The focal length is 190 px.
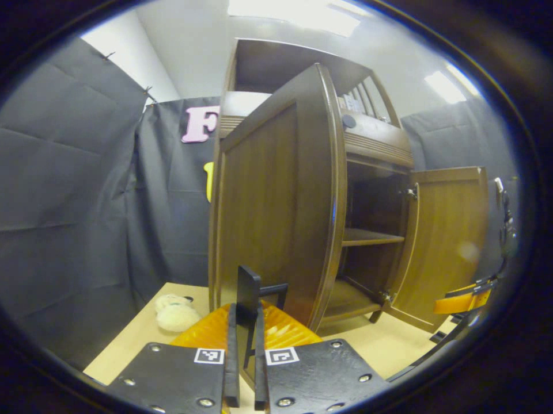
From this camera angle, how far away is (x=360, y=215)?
888 millimetres

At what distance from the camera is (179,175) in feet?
3.99

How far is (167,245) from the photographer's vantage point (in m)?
1.11

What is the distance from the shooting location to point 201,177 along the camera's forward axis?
1264 millimetres

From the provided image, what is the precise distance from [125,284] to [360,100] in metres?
2.01

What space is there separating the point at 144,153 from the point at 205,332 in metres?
1.53

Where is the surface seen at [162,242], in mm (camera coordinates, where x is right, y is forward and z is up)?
(-795, 1104, -290)

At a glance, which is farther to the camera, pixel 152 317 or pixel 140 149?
pixel 140 149

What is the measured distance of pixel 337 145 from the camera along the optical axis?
14.0 centimetres

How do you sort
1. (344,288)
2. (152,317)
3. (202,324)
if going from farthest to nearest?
(344,288) → (152,317) → (202,324)

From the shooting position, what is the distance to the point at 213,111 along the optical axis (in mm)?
1366

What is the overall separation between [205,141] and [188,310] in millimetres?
1328

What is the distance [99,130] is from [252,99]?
3.624ft

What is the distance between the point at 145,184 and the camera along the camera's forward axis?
109.9 cm

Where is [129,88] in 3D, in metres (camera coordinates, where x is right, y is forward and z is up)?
(-1.150, 0.857, 1.183)

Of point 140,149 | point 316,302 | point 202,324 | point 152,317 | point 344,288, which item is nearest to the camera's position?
point 202,324

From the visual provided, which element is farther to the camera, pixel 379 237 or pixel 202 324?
pixel 379 237

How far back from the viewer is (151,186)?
1119mm

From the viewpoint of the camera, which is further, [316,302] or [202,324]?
[316,302]

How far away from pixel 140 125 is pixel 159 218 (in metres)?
0.98

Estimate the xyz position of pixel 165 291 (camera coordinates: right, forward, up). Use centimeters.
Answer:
(-62.9, 83.9, -57.8)

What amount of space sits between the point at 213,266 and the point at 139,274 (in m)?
1.06

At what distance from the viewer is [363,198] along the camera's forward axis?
880mm
